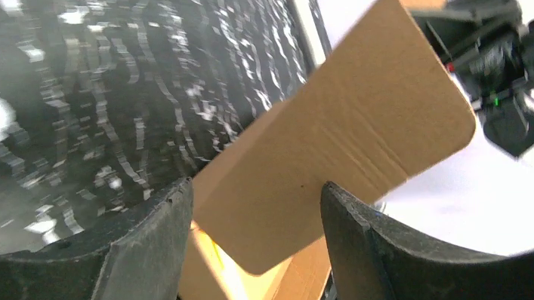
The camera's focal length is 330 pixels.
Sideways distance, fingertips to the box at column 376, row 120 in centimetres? 4.8 centimeters right
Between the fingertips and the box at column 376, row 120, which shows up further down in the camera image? the fingertips
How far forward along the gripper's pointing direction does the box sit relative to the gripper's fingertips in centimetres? 0.9 centimeters
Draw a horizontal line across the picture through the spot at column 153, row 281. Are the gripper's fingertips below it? no
